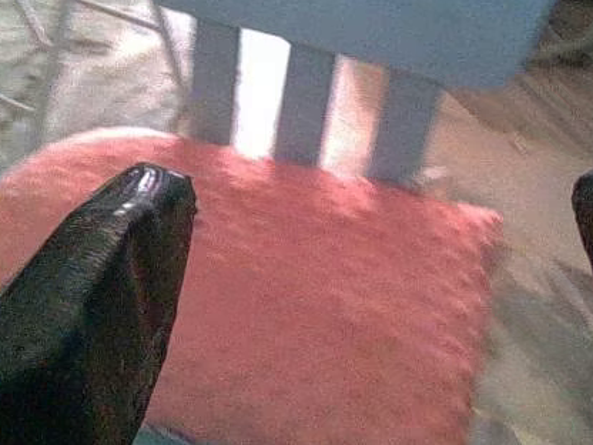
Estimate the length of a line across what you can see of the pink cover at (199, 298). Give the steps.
Actual size ≈ 21.9 cm
Edge pixels: (167, 427), (235, 154)
Size in the image = √((235 − 167)² + (427 − 154)²) = 281 px
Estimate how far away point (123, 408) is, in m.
0.073
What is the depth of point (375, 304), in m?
0.404
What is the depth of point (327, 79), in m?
0.497
